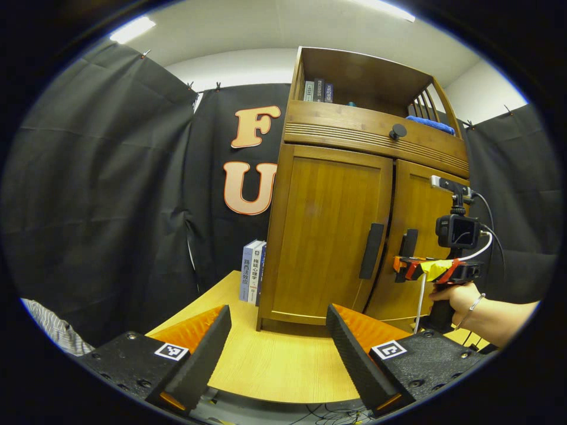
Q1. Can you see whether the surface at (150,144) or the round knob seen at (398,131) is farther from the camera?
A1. The surface at (150,144) is more distant.

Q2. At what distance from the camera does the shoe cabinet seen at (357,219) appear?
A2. It's 41.4 cm away.

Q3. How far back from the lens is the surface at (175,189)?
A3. About 89.5 cm from the camera.

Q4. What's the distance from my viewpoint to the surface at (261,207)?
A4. About 100.6 cm.

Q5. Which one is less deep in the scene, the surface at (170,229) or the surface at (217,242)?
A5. Should be the surface at (170,229).

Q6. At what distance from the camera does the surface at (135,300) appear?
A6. The camera is 61.5 cm from the surface at (135,300).

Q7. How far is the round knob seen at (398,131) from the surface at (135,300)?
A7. It comes to 125.7 cm.

